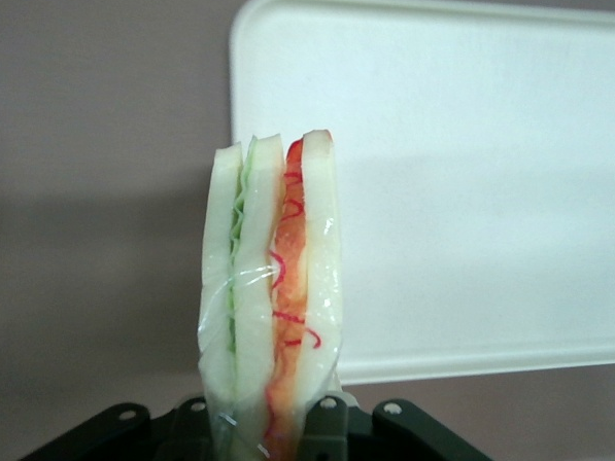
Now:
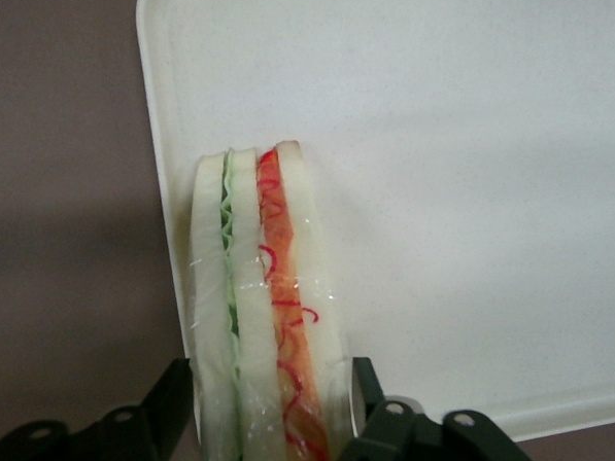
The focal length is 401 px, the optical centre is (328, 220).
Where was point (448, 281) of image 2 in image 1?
[430, 248]
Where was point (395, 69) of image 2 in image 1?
[406, 89]
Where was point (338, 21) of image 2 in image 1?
[369, 51]
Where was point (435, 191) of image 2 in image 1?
[426, 181]
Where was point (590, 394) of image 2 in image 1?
[529, 346]
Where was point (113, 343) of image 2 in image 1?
[187, 266]
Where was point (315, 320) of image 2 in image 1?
moved
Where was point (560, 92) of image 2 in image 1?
[527, 116]
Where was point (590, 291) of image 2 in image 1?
[536, 267]
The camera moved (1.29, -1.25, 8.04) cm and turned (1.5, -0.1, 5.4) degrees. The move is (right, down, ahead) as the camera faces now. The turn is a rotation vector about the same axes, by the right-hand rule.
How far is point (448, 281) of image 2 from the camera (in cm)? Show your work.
In image 1: (430, 248)
Lens distortion: small
Without the rotation = (430, 248) rotated by (-1.5, 0.1, -5.4) degrees = (434, 249)
Disparity in y = 249 - 281 = -32 px
Pixels from centre = 249 - 220 = 29 px
Depth = (focal length * move down - pixels from centre * move ahead) / disparity = (401 * (-1.25) - 29 * 8.04) / (-32) = (-501.25 - 233.16) / (-32) = -734.41 / (-32) = 23.0 cm
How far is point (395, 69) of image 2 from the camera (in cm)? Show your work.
In image 1: (406, 89)
Lens distortion: small
Without the rotation = (406, 89) rotated by (-1.5, 0.1, -5.4) degrees = (394, 94)
Disparity in y = 94 - 69 = 25 px
Pixels from centre = 94 - 220 = -126 px
Depth = (focal length * move down - pixels from centre * move ahead) / disparity = (401 * (-1.25) - (-126) * 8.04) / 25 = (-501.25 - (-1013.04)) / 25 = 511.79 / 25 = 20.5 cm
